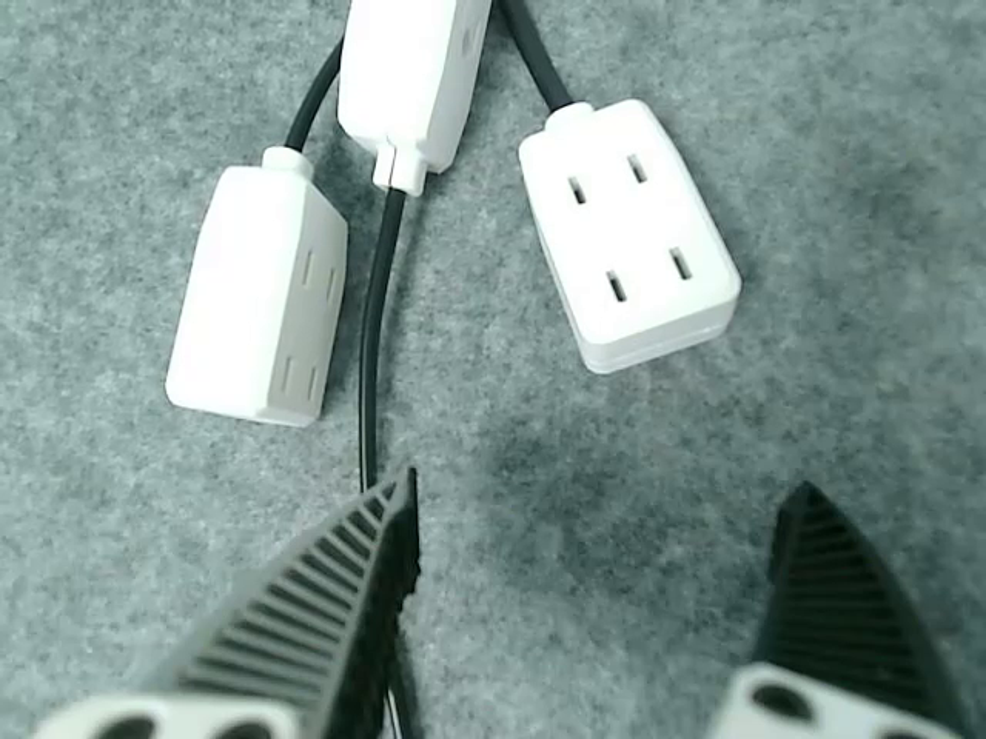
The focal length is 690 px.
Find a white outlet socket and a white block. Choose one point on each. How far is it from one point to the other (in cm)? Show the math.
White outlet socket: pixel (630, 231), depth ≈ 12.8 cm
White block: pixel (409, 70), depth ≈ 13.3 cm
Offset across the image ≈ 5.2 cm
Depth offset = 13.3 − 12.8 = 0.5 cm
Total distance = √(offset across the image² + depth offset²) = √(5.2² + 0.5²) = 5.2 cm
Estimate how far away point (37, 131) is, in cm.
17.6
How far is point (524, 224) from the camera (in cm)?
15.6
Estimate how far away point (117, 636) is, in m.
0.157
